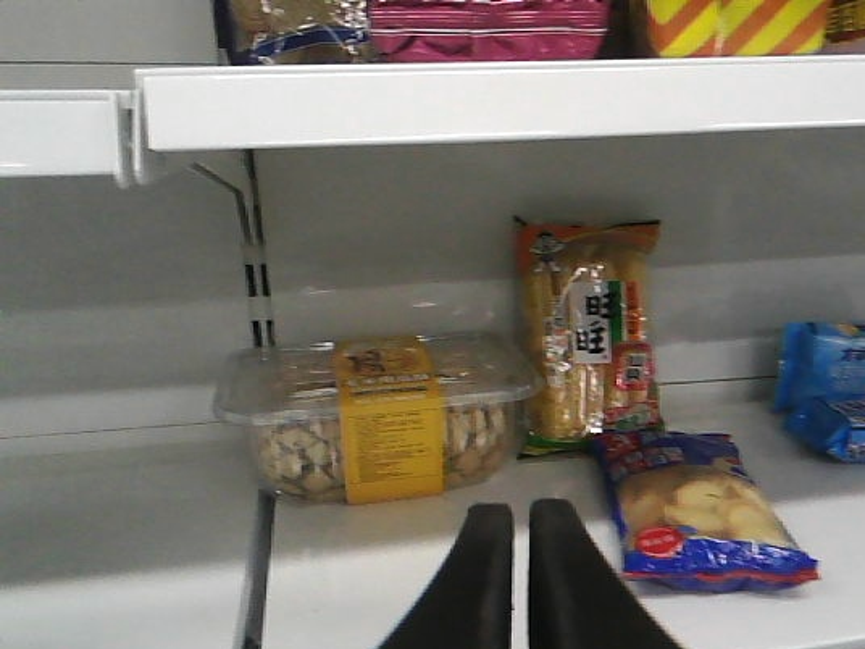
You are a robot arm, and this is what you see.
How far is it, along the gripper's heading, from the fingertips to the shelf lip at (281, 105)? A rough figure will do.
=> 22 centimeters
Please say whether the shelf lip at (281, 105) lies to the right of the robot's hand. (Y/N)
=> N
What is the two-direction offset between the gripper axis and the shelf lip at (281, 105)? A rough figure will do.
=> 9 centimeters to the left / 5 centimeters up
